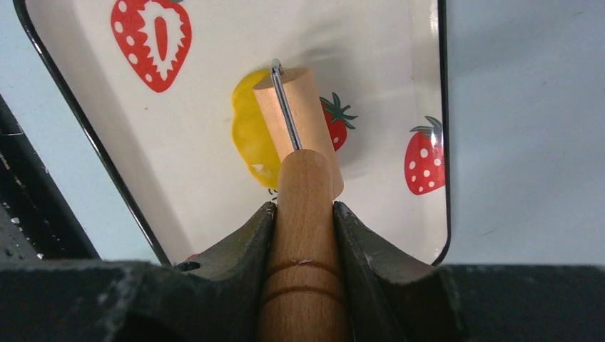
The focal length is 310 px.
Weighing pixel <529, 114> against pixel <125, 241> for camera distance, the nearer is pixel <125, 241>.
Between pixel <317, 315> and pixel <489, 29>, the nearer to the camera turns out to be pixel <317, 315>.
The camera is separated from pixel <235, 173> by 24.4 cm.
Between pixel <489, 29> and pixel <189, 169>, the distance is 27.7 cm.
Looking through the camera, pixel <2, 157> is about 20.0 cm away.
From the viewpoint of this photo, pixel <189, 169> is 23.2 cm away.
